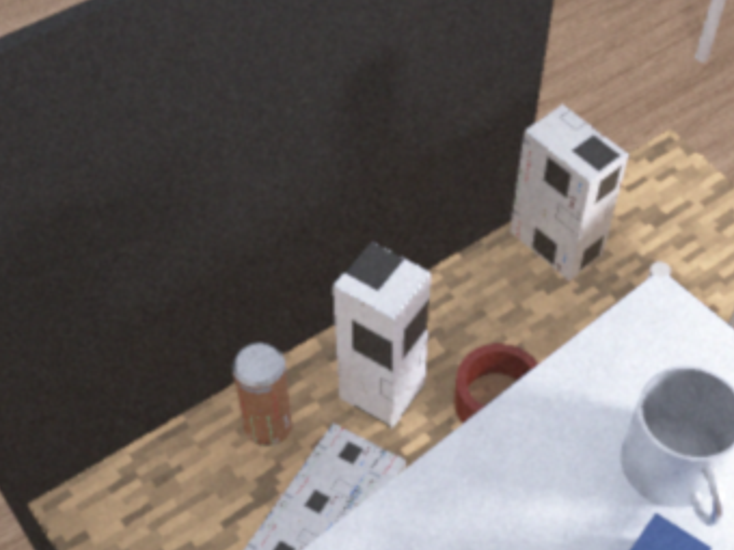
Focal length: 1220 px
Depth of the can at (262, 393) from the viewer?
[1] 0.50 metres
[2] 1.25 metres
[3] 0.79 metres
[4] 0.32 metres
2
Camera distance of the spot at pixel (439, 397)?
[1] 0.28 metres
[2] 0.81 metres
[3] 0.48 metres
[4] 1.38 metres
4
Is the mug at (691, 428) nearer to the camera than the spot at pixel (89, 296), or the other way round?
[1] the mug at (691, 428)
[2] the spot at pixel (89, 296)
1
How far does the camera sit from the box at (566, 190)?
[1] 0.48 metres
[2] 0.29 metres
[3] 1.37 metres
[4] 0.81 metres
3
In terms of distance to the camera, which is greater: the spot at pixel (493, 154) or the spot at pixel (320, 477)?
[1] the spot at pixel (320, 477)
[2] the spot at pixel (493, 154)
2
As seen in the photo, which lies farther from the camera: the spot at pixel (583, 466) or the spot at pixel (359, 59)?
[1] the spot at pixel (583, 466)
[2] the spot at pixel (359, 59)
2
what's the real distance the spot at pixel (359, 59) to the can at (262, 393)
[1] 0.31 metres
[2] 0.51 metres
2
